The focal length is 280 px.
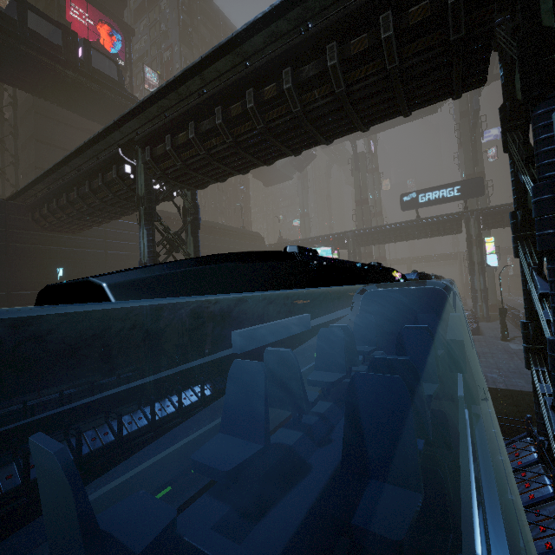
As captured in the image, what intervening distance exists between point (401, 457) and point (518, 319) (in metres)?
31.4

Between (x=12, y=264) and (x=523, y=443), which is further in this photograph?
(x=12, y=264)

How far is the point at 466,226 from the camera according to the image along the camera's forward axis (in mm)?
31656

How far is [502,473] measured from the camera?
5574 mm

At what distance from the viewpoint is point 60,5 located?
98.2 ft

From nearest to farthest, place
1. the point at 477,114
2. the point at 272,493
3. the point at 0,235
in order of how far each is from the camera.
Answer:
the point at 272,493
the point at 0,235
the point at 477,114

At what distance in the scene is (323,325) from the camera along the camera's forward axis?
58.0 ft

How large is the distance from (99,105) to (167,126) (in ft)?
73.0

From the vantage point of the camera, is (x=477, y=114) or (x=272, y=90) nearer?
(x=272, y=90)

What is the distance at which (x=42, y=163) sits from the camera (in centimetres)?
2895

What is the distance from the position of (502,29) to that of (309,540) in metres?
11.7

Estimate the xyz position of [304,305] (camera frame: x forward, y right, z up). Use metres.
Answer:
(15.67, 1.54, -1.59)

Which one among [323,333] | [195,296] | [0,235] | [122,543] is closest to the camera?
[195,296]

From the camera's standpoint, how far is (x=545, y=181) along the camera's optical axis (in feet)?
17.3

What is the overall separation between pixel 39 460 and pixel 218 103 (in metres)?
10.5

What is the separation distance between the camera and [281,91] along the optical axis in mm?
8102

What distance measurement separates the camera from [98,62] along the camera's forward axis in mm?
35281

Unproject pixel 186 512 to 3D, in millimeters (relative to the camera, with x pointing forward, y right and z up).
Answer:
(2105, -688, -1786)

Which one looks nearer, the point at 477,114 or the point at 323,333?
the point at 323,333

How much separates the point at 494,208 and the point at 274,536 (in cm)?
3730

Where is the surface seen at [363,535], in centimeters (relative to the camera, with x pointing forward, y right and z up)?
(151, 47, -141)

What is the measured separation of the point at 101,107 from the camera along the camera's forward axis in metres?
26.1

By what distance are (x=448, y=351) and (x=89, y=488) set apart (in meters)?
10.6
